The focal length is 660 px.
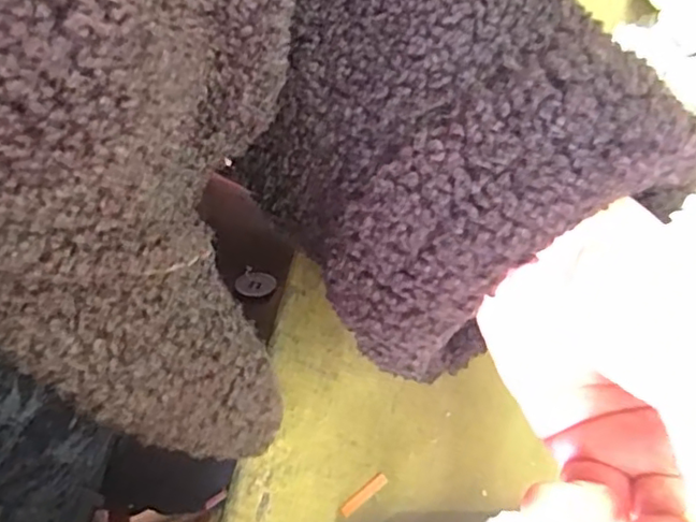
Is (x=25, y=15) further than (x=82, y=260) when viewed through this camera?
No

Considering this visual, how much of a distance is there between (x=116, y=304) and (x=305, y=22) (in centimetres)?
11.7

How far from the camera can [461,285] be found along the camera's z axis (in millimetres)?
186

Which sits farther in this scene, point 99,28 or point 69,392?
point 69,392

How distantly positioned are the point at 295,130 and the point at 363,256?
0.055 meters

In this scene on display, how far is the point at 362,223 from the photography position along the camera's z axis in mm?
202

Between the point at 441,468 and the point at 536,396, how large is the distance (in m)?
0.073

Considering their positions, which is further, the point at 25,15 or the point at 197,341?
the point at 197,341

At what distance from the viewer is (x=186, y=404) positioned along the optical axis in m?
0.199

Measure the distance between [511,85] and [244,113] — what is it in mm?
85

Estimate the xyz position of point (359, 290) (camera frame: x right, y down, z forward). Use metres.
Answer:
(0.004, 0.009, 0.212)

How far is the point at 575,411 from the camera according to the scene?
0.207 metres

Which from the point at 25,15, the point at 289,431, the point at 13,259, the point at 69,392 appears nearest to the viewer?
the point at 25,15

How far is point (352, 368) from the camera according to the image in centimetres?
27.9

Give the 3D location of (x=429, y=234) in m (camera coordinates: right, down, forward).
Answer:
(0.023, -0.008, 0.189)

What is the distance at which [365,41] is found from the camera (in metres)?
0.213

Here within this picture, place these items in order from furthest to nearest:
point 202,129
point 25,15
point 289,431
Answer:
1. point 289,431
2. point 202,129
3. point 25,15

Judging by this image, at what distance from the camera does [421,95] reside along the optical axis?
19.8 centimetres

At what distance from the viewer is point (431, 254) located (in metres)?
0.189

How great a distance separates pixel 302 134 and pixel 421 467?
141 mm

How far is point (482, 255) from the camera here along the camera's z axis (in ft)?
0.591

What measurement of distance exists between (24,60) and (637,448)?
0.616 feet

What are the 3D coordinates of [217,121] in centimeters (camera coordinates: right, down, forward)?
(-4.1, -4.4, 21.1)
